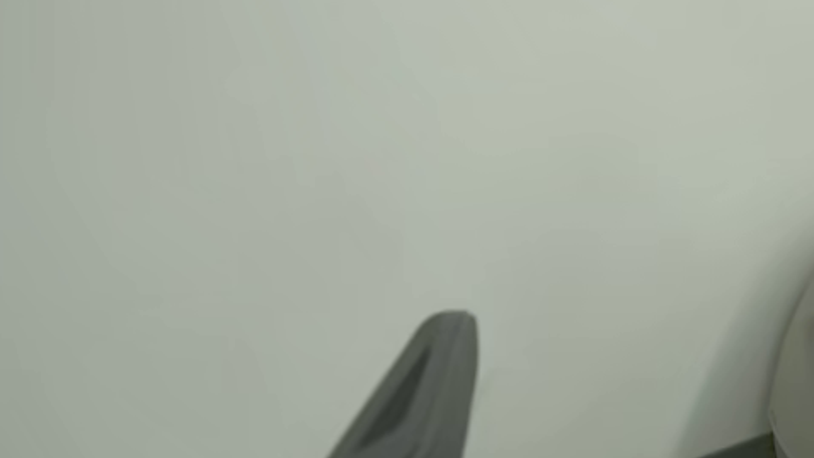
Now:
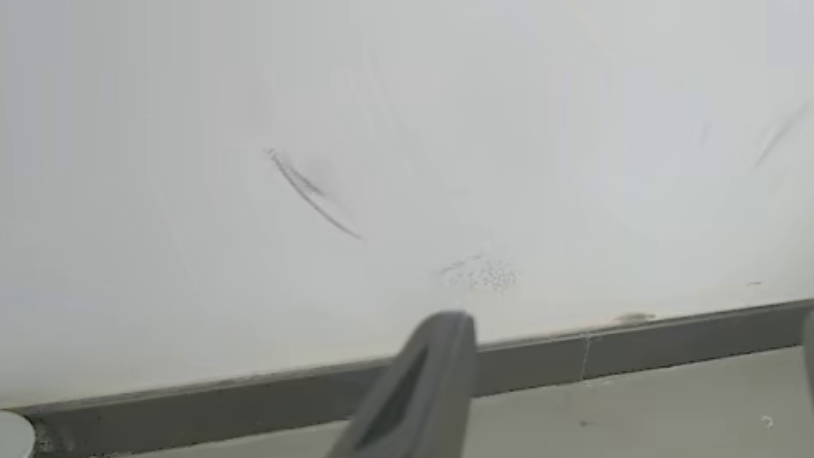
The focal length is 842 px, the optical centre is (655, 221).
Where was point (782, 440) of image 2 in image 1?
out of view
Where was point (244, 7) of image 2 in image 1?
out of view
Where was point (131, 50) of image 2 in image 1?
out of view
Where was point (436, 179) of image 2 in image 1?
out of view
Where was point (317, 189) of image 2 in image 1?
out of view
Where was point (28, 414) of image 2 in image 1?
out of view
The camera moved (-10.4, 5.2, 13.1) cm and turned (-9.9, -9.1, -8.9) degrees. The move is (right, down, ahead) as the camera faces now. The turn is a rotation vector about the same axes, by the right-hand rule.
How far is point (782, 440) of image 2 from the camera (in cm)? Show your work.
Match in image 1: out of view, so can't triangulate
Depth by eye ≈ 56.5 cm
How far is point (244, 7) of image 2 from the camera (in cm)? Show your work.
Match in image 1: out of view, so can't triangulate
Depth by eye ≈ 34.7 cm
